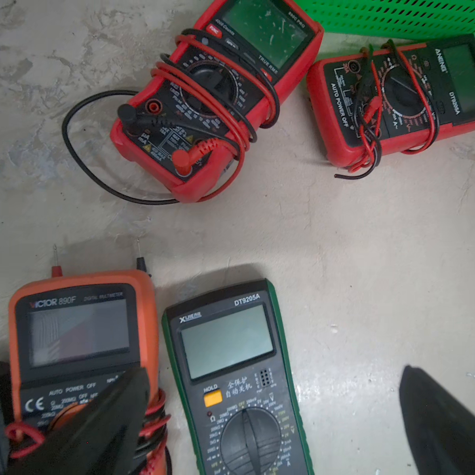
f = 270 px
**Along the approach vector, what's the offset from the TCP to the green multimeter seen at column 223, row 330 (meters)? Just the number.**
0.080

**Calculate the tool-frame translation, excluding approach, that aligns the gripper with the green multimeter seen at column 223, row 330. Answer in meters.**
0.038 left, 0.061 down

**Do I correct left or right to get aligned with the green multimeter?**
left

